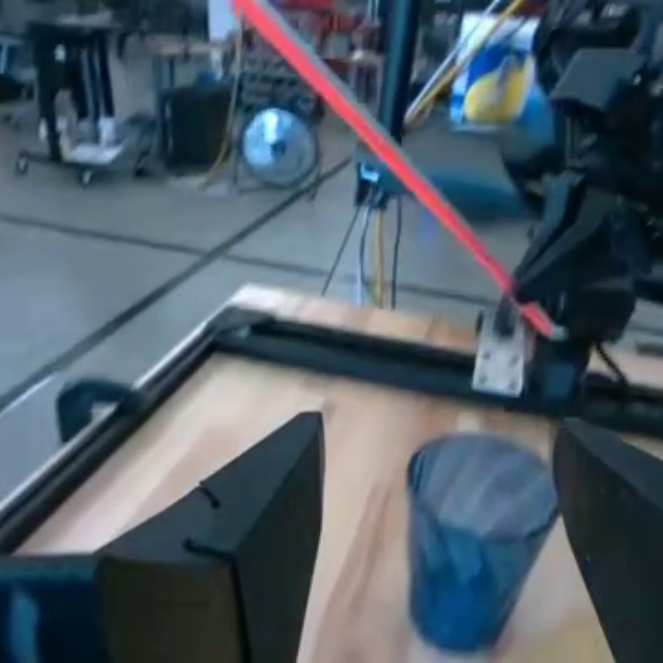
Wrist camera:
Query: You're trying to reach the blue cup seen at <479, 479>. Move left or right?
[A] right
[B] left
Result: A
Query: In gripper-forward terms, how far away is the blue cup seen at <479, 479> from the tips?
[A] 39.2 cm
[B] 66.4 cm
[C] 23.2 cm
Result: C
